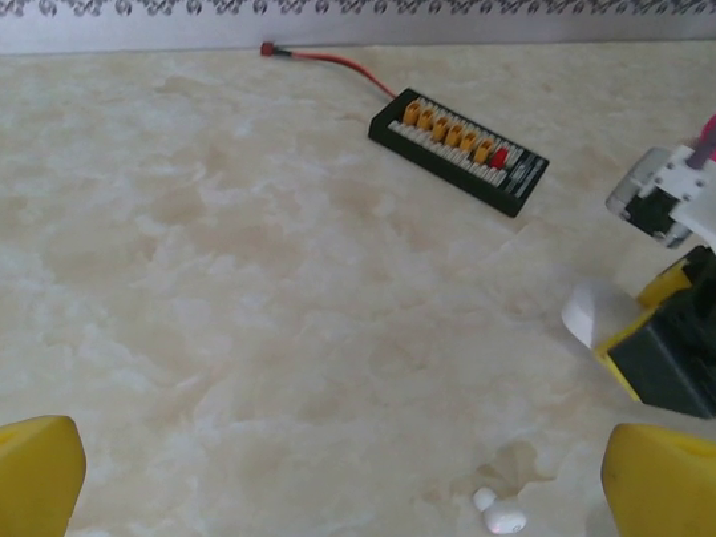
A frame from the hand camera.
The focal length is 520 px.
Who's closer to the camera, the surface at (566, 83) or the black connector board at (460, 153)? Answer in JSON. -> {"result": "black connector board at (460, 153)"}
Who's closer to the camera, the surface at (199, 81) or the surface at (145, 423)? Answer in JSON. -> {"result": "surface at (145, 423)"}
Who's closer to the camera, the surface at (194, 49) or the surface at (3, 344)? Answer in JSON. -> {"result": "surface at (3, 344)"}
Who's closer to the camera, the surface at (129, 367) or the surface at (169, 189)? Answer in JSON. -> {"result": "surface at (129, 367)"}
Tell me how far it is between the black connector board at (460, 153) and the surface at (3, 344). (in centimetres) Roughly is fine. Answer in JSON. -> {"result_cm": 35}
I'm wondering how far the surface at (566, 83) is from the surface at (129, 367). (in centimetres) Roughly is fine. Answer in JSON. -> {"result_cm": 51}
